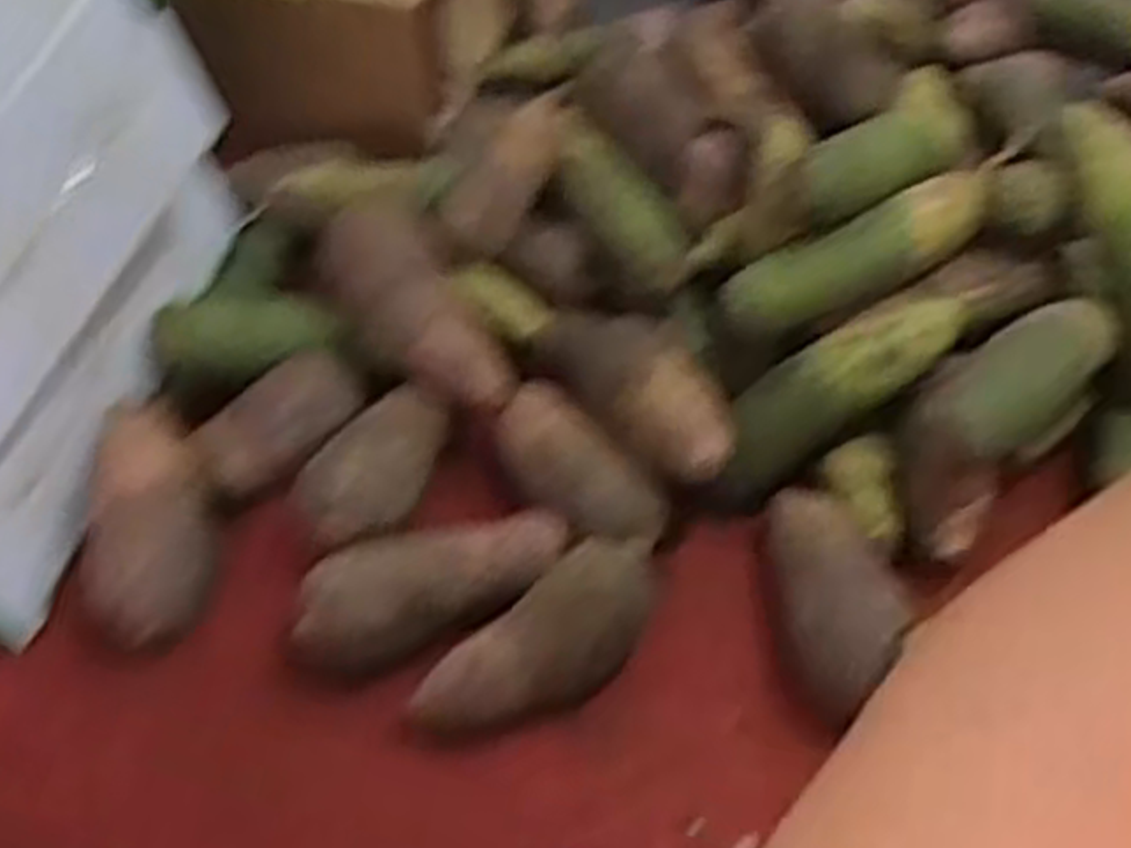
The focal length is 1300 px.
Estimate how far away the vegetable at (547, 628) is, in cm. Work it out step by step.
Edge pixels: (431, 736), (651, 550)
Real size ≈ 16.8 cm
Apparent size = sqrt((651 - 431)^2 + (736 - 550)^2) = 288 px
Depth = focal length * real size / apparent size = 1300 * 16.8 / 288 = 75.8 cm
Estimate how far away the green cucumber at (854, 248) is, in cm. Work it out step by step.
Edge pixels: (724, 326), (988, 199)
Real size ≈ 19.2 cm
Apparent size = sqrt((988 - 724)^2 + (326 - 199)^2) = 293 px
Depth = focal length * real size / apparent size = 1300 * 19.2 / 293 = 85.2 cm
